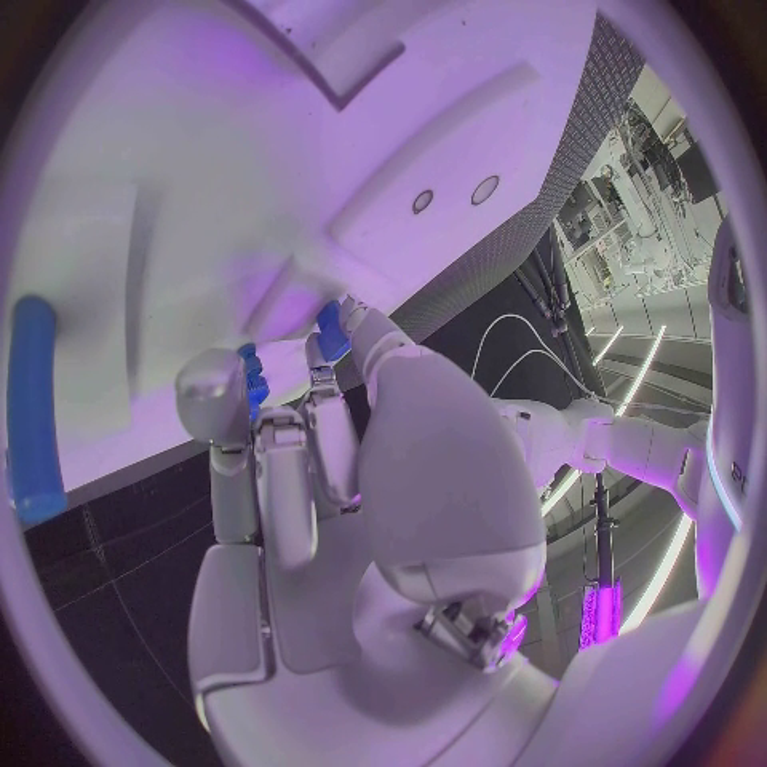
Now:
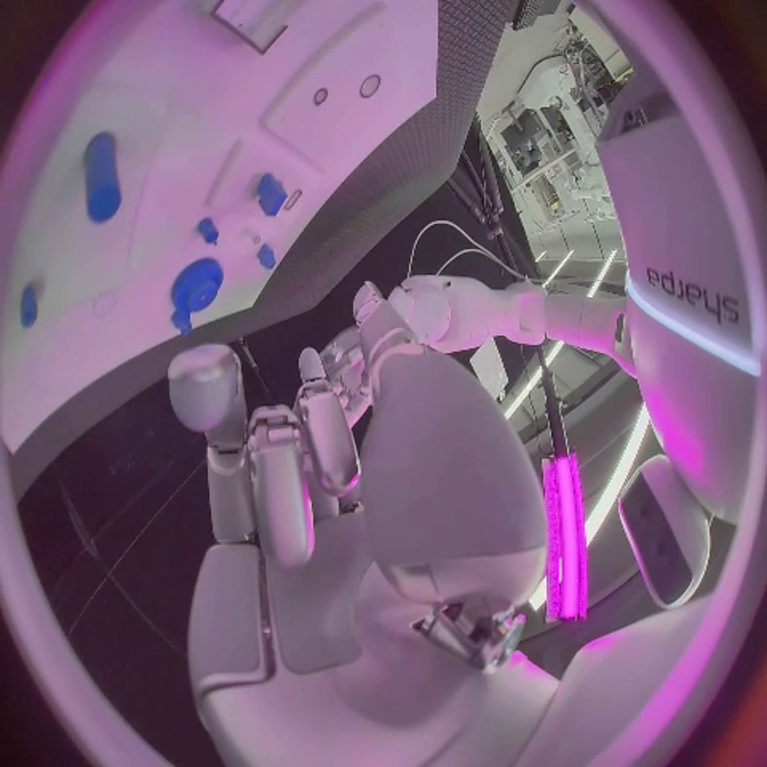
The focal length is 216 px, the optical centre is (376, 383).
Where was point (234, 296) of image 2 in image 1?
[279, 394]
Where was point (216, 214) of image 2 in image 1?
[260, 341]
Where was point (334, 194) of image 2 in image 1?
[406, 300]
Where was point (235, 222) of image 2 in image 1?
[284, 343]
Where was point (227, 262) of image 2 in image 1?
[273, 375]
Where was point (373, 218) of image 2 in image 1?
[438, 312]
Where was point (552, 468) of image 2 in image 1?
[593, 593]
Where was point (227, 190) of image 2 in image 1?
[271, 323]
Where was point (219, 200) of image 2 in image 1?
[263, 328]
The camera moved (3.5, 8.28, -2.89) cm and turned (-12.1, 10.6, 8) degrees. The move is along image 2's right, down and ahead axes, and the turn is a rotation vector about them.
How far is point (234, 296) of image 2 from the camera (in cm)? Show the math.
Same point in image 1: (279, 394)
Lens distortion: too large to triangulate
Estimated depth: about 27.0 cm
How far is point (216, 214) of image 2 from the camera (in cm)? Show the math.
Same point in image 1: (260, 341)
Lens distortion: too large to triangulate
Estimated depth: about 13.5 cm
